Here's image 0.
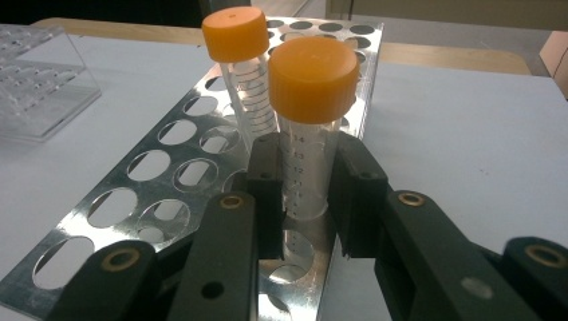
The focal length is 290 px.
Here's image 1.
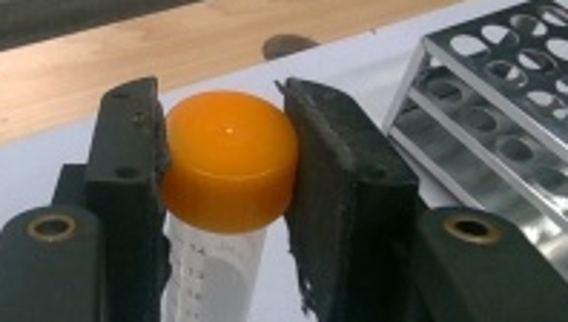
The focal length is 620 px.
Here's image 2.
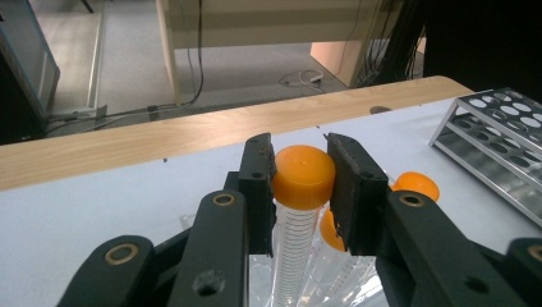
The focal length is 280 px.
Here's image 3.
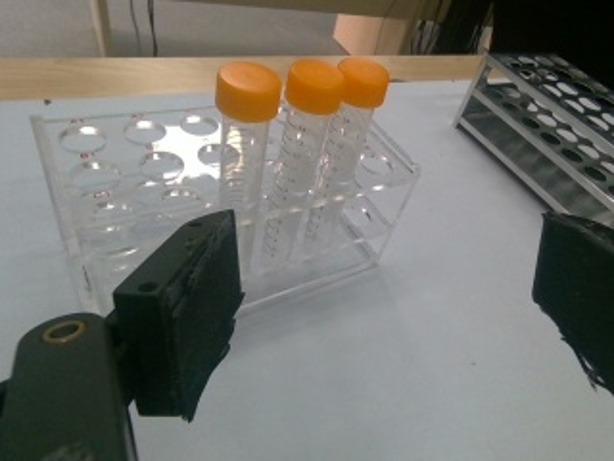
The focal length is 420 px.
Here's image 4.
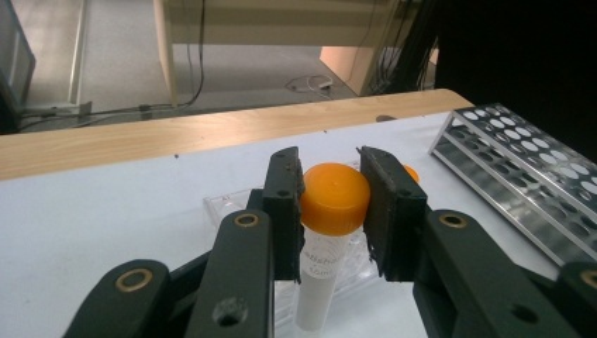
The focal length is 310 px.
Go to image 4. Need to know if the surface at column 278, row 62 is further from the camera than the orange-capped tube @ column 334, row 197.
yes
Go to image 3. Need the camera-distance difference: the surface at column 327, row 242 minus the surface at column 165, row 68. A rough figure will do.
-0.19 m
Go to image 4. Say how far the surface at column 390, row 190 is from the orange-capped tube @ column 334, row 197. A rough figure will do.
0.02 m
